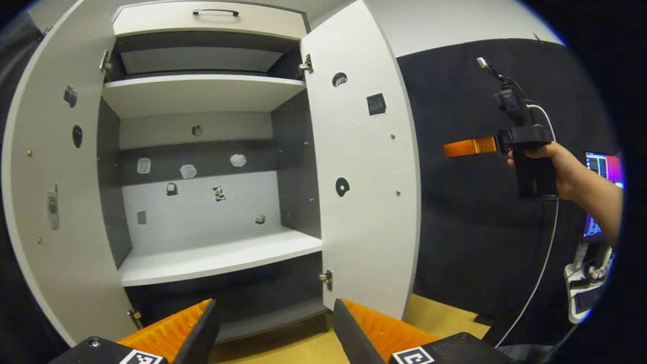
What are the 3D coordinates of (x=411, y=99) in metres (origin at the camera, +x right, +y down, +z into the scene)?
(0.435, -0.442, 0.999)

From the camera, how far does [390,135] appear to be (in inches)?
14.26

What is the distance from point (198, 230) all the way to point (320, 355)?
55.3 centimetres

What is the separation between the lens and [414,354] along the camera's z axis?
6.4cm

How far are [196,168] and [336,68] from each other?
19.71 inches

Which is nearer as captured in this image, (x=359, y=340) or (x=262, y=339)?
(x=359, y=340)

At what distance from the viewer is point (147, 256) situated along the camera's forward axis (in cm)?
42.2

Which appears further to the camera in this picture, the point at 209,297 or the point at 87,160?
the point at 209,297

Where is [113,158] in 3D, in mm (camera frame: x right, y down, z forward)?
(-517, -85, 408)

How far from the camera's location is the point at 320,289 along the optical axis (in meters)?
0.565

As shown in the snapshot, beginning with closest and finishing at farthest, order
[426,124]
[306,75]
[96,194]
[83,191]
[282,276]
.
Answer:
[83,191]
[96,194]
[306,75]
[282,276]
[426,124]

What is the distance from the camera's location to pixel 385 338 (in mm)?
89

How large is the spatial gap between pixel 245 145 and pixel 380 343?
2.402ft

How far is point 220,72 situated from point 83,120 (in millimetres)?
576

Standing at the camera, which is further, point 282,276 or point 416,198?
point 282,276

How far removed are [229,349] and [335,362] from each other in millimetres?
304

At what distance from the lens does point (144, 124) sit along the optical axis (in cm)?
52.3

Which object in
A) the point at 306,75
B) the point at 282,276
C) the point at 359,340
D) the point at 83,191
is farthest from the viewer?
the point at 282,276

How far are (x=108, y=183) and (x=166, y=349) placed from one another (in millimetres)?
510

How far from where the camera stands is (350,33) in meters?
0.387

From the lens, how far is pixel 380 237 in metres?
0.394

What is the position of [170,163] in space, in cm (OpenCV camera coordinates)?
(-43.8, -7.2, 57.1)

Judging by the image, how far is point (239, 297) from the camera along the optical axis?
22.31 inches
